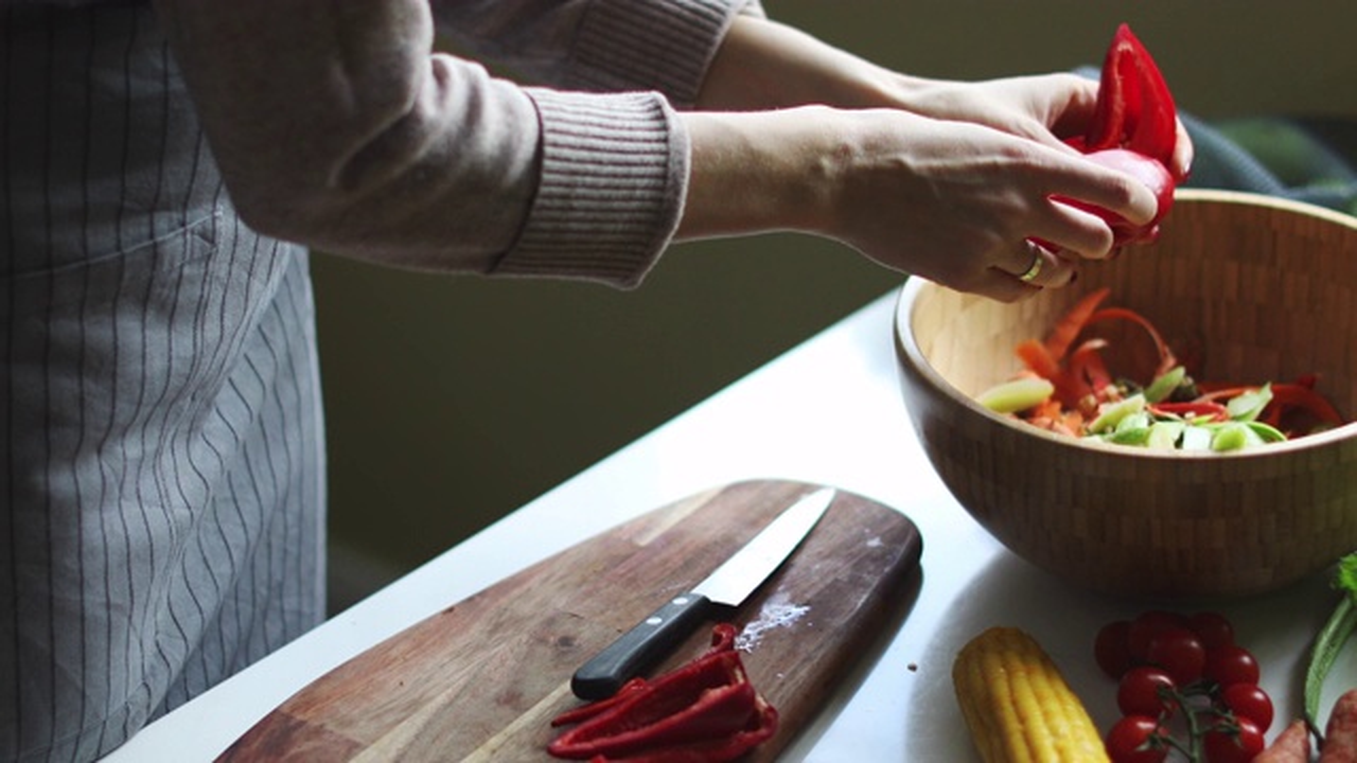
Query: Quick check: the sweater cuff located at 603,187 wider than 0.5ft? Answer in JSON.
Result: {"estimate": false}
